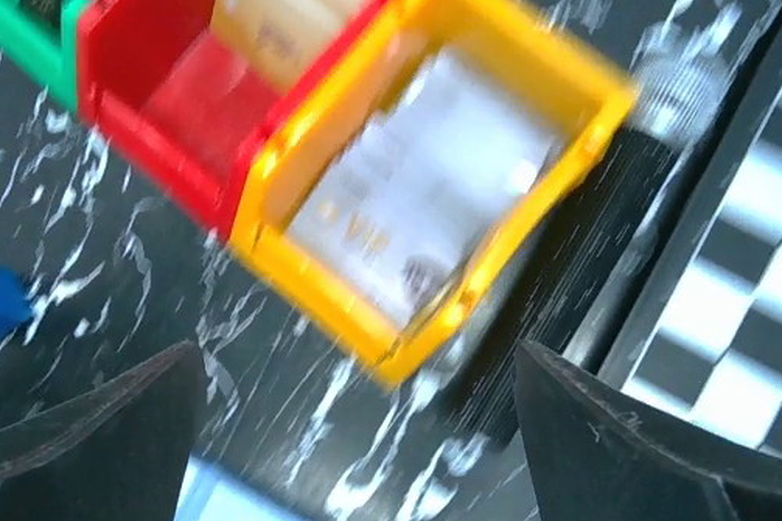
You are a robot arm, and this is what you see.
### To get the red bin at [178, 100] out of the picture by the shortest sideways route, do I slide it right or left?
Left.

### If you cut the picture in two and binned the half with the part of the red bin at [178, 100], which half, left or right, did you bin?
Left.

